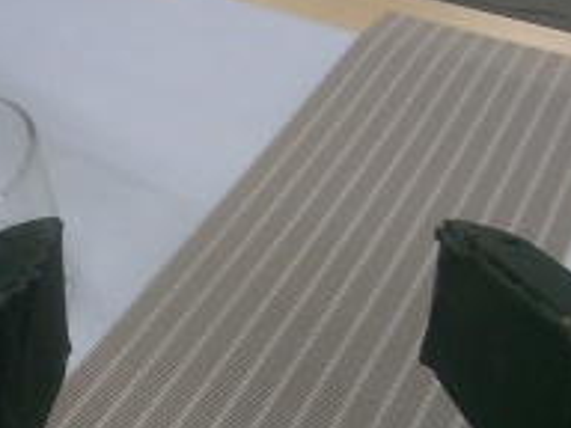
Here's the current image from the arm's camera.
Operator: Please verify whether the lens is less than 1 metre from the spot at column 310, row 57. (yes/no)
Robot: Yes.
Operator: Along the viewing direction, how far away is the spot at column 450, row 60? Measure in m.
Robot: Measured from the camera, the spot at column 450, row 60 is 0.400 metres away.
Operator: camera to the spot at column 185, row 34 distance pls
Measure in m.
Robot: The z-distance from the camera to the spot at column 185, row 34 is 0.417 metres.
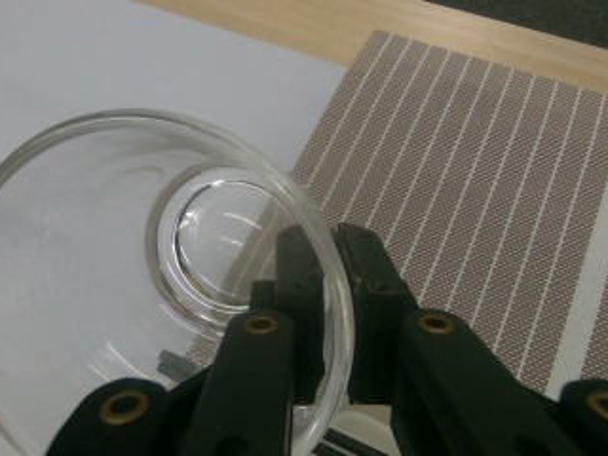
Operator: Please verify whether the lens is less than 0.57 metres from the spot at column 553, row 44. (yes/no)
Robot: Yes.
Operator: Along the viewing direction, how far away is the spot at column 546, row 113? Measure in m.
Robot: Measured from the camera, the spot at column 546, row 113 is 0.236 metres away.
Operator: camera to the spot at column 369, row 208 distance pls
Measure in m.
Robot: The z-distance from the camera to the spot at column 369, row 208 is 0.220 metres.
